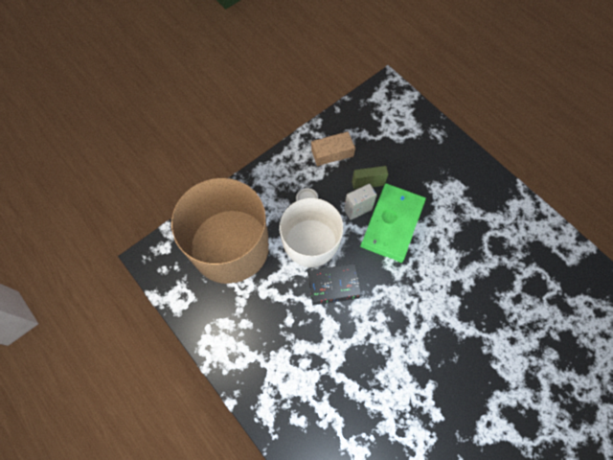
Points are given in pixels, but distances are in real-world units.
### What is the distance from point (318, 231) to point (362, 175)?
181 millimetres

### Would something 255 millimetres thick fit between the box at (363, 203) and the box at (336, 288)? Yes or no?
no

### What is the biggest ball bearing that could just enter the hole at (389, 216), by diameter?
39 millimetres

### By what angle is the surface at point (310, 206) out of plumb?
2°

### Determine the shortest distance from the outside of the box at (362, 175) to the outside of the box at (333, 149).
73 millimetres

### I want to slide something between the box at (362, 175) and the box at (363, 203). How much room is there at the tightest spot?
33 millimetres

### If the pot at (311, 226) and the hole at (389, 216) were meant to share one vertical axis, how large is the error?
208 millimetres

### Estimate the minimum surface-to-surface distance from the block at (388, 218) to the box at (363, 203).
8 millimetres

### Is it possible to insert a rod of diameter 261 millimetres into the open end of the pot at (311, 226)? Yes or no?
no

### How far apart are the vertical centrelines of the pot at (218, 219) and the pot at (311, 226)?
205 millimetres

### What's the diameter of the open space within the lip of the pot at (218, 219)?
203 millimetres

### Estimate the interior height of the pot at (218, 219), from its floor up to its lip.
167 millimetres

